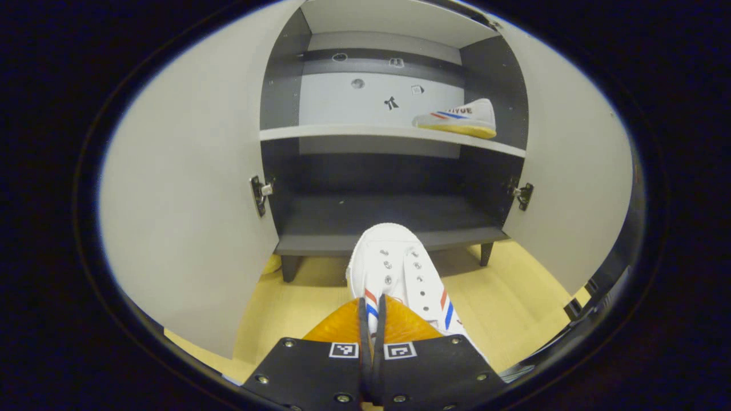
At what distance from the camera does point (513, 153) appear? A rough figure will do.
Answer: 21 centimeters
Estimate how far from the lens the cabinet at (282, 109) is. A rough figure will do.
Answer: 28 centimeters
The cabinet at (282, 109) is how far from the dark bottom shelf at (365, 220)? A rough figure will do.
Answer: 30 centimeters
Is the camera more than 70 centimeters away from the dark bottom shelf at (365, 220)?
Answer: no
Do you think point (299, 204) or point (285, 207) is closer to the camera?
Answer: point (285, 207)
